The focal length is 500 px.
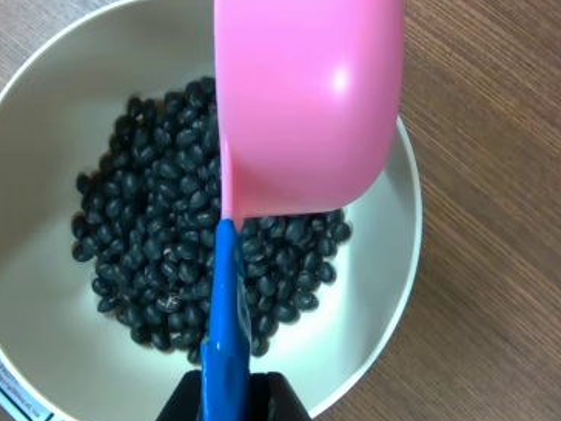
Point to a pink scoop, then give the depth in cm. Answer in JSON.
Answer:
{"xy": [305, 77], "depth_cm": 10.6}

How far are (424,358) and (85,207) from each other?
7.46 inches

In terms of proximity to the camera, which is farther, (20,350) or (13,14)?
(13,14)

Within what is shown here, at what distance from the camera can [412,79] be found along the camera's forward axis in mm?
286

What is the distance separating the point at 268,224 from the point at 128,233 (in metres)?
0.07

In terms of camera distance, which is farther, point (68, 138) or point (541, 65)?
point (541, 65)

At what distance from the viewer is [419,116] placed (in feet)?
0.93

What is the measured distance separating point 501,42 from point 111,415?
27.2cm

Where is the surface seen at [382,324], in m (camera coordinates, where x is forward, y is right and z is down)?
(0.174, 0.035, 0.039)

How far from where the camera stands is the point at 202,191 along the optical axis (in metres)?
0.22

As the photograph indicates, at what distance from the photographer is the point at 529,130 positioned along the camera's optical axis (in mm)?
280

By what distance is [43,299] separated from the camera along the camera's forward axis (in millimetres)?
206

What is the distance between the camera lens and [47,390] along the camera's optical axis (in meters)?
0.17

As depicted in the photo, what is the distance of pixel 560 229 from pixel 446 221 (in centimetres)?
5.8

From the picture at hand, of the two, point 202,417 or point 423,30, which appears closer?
point 202,417

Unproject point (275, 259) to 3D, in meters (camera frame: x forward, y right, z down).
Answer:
(0.227, -0.003, 0.022)

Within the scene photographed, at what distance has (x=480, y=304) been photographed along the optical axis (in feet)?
0.89

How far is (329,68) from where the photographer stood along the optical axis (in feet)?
0.35
